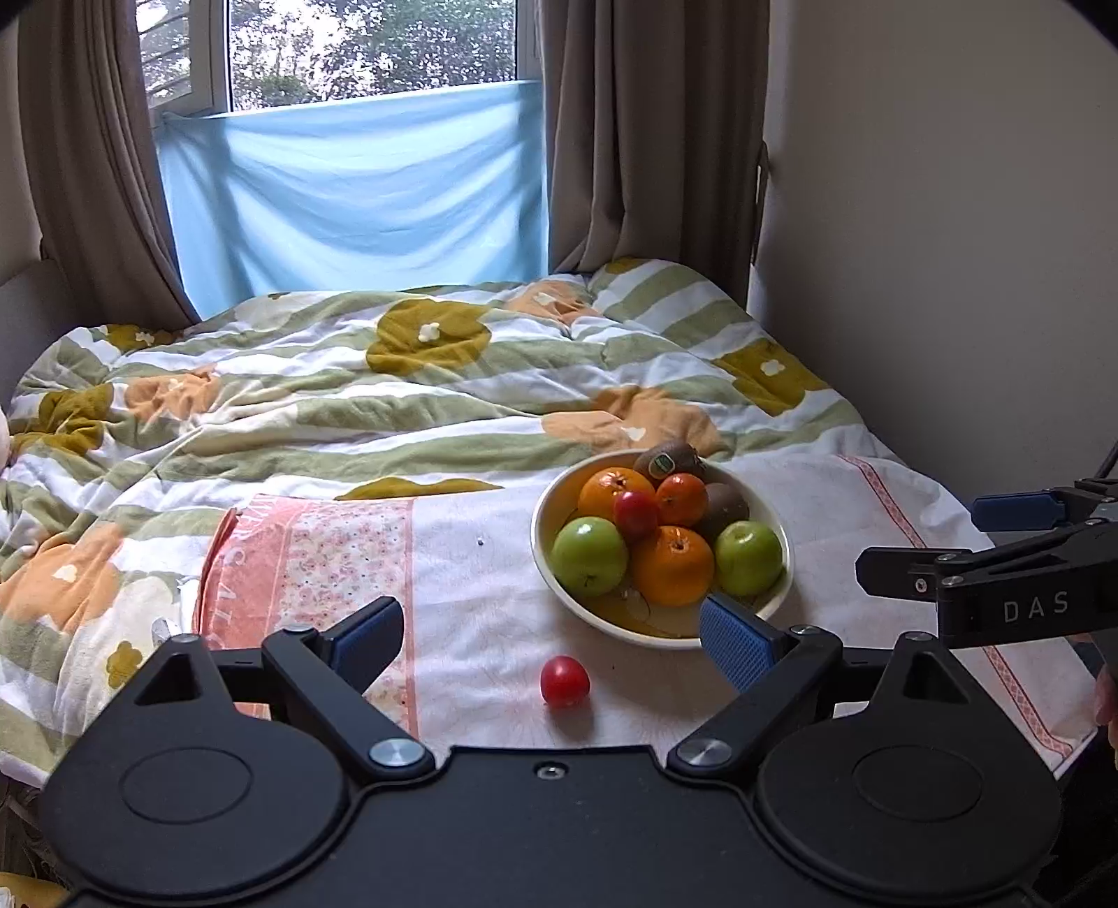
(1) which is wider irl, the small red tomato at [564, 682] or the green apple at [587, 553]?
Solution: the green apple
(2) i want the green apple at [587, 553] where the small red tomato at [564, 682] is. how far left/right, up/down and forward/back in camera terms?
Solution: left by 1.6 centimeters; down by 7.3 centimeters; back by 4.2 centimeters
